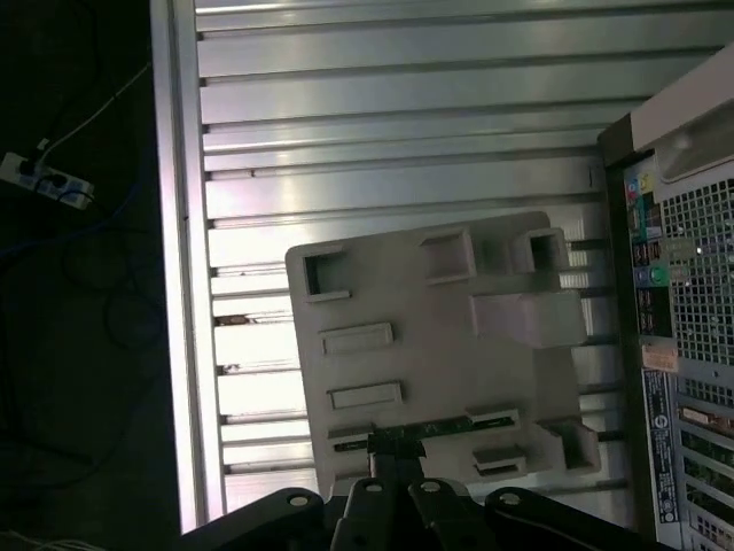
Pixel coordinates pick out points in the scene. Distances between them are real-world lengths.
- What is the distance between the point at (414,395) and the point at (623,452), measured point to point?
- 180 mm.
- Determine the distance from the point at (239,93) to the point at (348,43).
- 100 mm.
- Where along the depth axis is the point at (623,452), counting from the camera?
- 369 mm.
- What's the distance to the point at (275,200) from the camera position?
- 373 mm.
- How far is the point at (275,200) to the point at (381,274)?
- 106 mm.
